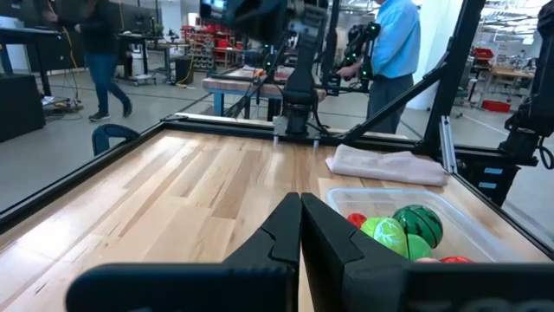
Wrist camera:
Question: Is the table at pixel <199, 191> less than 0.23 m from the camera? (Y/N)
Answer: N

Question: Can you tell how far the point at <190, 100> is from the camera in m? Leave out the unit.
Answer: 4.11

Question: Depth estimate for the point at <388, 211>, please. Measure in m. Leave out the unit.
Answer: 0.47

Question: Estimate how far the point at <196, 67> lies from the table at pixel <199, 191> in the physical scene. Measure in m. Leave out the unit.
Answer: 4.76

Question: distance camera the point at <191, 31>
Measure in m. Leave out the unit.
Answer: 4.62

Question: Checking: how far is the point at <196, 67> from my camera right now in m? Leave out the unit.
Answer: 4.76

